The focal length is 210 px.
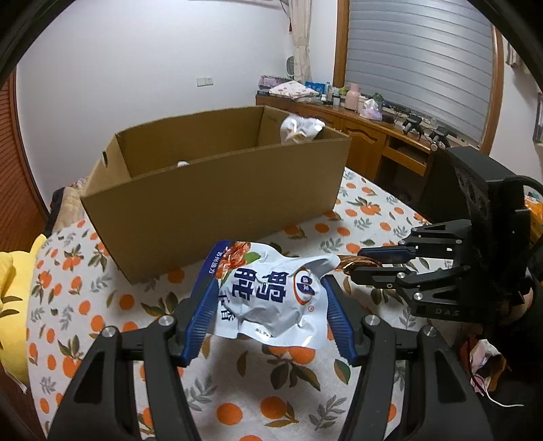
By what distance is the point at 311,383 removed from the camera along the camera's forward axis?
134 millimetres

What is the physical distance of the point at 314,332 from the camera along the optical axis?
8.9 cm

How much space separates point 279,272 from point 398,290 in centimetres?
10.8

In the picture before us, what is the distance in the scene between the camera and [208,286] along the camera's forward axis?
0.331 ft

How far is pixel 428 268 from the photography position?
0.23 meters

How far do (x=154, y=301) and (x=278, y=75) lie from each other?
98.83 inches

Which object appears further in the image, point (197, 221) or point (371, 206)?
point (371, 206)

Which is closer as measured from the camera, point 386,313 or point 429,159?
point 386,313

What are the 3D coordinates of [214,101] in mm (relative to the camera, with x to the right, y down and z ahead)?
(-548, -1235, 1774)

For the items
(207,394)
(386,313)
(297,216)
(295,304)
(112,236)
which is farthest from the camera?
(297,216)

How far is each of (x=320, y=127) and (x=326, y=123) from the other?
1368 mm

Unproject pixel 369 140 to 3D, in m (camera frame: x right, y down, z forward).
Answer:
(0.656, -0.563, 1.187)

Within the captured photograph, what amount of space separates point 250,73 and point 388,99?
4.568 feet

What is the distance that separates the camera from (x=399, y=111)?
1206 millimetres

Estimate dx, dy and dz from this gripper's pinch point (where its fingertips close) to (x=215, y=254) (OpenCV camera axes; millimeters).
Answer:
(-35, -16, 3)

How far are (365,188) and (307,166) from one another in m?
0.21

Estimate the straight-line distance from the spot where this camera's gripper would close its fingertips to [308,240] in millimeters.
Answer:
143

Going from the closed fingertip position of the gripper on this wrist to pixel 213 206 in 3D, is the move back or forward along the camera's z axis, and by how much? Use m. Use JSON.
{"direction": "forward", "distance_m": 0.060}

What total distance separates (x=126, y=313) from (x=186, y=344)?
0.16 metres

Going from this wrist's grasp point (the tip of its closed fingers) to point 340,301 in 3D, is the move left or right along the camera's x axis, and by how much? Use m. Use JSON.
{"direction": "right", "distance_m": 0.033}

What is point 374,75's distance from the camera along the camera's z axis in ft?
4.14

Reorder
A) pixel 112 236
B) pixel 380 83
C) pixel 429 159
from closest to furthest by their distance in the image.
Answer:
pixel 112 236
pixel 429 159
pixel 380 83

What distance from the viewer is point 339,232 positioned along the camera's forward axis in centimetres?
28.0

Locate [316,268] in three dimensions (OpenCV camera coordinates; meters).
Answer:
(0.026, 0.023, 0.111)

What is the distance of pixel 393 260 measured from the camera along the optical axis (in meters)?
0.18

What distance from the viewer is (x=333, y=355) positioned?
153 mm
